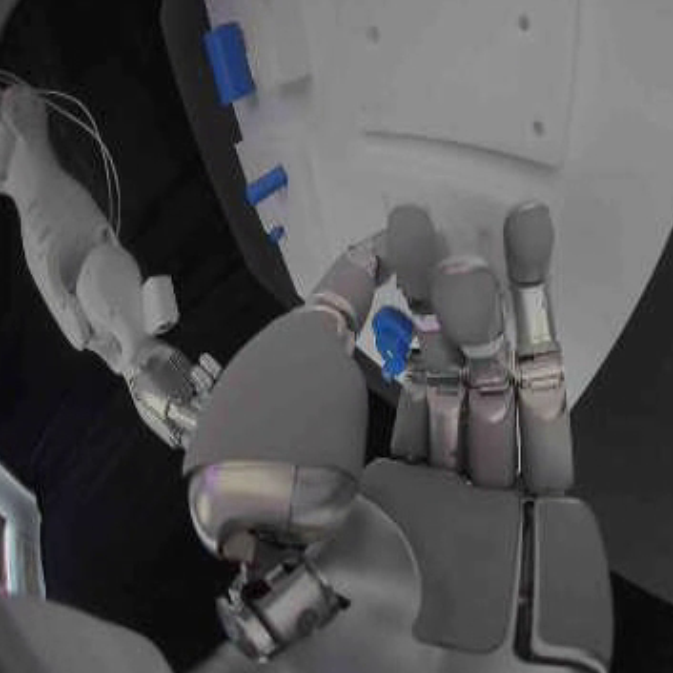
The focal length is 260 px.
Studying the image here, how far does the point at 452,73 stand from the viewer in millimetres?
72

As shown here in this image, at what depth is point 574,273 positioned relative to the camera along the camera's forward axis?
0.078 meters

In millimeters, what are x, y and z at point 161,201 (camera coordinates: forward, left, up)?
(766, 640, 362)

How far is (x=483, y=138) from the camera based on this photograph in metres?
0.078

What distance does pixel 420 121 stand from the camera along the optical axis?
96mm

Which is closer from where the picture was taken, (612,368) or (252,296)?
(612,368)

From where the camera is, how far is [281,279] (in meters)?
0.486

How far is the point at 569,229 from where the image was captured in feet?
0.237

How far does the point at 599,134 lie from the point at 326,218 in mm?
197

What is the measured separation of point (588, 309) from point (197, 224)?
3.551 ft

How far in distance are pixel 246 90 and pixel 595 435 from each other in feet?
1.152

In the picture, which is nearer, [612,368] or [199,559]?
[612,368]

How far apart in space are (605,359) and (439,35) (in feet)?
0.485

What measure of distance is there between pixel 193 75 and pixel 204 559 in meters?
0.853

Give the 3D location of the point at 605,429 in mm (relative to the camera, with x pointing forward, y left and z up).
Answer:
(101, -167, -54)

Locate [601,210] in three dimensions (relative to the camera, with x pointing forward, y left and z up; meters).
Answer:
(0.057, -0.098, 0.037)

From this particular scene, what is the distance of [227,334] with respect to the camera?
96.3 cm

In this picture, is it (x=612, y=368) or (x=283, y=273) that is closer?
(x=612, y=368)

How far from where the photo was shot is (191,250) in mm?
933

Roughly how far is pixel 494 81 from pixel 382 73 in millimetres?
56

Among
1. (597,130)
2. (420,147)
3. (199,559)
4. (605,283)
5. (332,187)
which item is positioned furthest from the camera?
(199,559)

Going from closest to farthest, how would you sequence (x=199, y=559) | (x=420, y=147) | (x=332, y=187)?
(x=420, y=147), (x=332, y=187), (x=199, y=559)

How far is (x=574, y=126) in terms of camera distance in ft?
0.170
